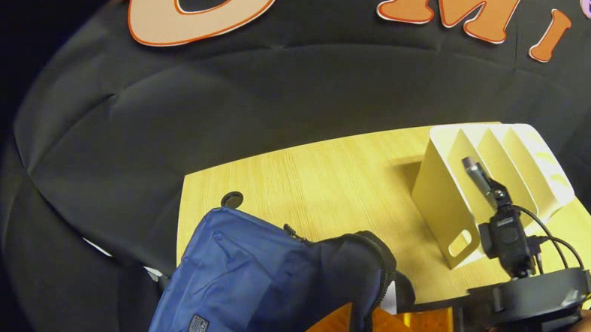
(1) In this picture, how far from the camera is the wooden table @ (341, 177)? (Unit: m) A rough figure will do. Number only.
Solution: 0.57
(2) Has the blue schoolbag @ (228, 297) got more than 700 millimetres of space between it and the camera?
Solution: no
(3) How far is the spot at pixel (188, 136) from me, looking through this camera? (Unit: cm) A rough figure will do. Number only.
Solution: 55
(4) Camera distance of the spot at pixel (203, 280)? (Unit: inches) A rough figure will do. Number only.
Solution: 13
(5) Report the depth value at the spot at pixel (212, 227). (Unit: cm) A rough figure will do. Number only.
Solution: 38
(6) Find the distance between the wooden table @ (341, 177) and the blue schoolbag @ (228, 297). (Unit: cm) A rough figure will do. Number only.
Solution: 39
